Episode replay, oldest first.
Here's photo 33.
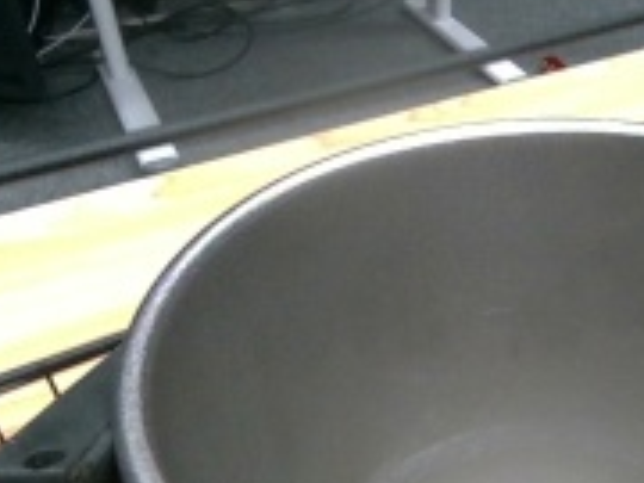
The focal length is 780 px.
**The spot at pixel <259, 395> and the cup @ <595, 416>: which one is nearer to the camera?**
the spot at pixel <259, 395>

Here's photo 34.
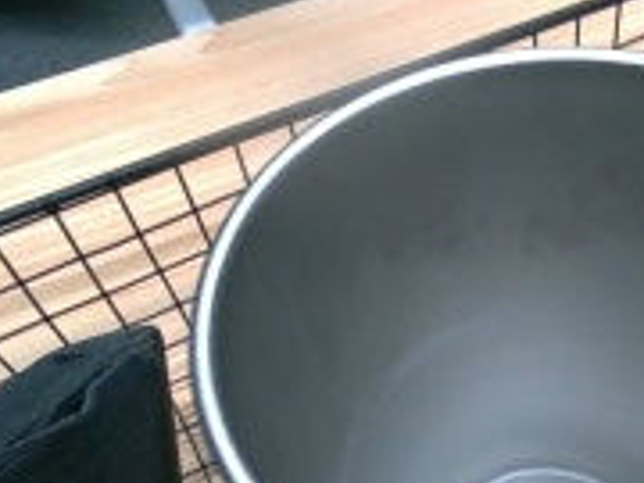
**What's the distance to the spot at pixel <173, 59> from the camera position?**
13.2 in

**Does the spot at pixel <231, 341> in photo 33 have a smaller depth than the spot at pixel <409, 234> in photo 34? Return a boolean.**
true

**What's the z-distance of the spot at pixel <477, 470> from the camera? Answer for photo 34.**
6.8 in

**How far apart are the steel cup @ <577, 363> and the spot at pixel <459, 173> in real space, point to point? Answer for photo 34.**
2.1 in

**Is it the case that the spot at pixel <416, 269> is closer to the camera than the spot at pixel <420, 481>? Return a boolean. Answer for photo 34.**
true

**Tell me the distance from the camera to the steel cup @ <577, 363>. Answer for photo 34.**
5.9 in

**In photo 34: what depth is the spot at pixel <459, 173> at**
4.9 in

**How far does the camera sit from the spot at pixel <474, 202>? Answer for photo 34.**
5.0 in

